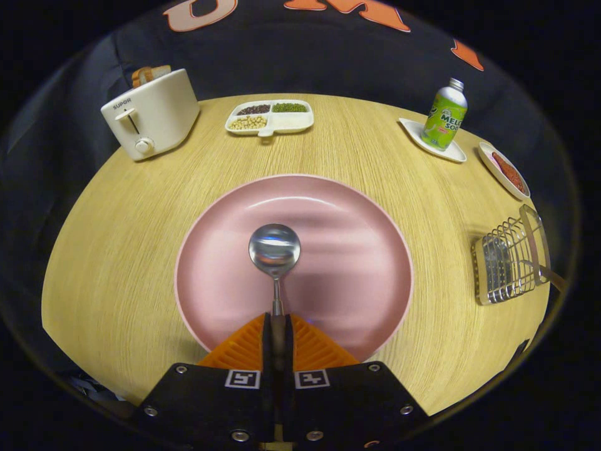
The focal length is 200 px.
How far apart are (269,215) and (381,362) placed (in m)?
0.182

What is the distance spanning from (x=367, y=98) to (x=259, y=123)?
41.8 cm

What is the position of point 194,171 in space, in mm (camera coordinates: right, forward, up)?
(-155, 267, 94)

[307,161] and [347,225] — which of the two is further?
[307,161]

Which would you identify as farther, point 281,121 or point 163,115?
point 281,121

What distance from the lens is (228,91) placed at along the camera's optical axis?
52.7 centimetres

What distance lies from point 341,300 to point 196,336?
0.128m

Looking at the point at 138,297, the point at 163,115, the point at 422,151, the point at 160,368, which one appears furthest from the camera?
the point at 422,151

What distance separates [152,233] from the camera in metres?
0.205

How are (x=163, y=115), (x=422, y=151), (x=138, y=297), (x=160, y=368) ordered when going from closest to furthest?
(x=160, y=368) < (x=138, y=297) < (x=163, y=115) < (x=422, y=151)

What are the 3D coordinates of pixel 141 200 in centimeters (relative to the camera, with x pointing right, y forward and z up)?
(-23.2, 23.5, 4.7)

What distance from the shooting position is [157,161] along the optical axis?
28.6cm

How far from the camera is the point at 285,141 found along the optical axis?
30.9 cm

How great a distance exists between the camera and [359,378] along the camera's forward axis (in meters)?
0.057

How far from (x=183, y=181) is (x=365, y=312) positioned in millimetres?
294

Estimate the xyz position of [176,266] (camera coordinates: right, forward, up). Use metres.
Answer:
(-0.105, 0.150, -0.040)

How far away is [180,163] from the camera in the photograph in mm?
279

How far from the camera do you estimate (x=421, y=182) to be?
10.57 inches

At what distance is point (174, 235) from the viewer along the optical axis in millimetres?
205

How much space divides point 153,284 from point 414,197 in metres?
0.348

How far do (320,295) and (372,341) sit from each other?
0.067 metres

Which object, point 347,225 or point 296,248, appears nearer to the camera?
point 296,248

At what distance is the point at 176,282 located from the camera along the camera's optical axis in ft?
0.473
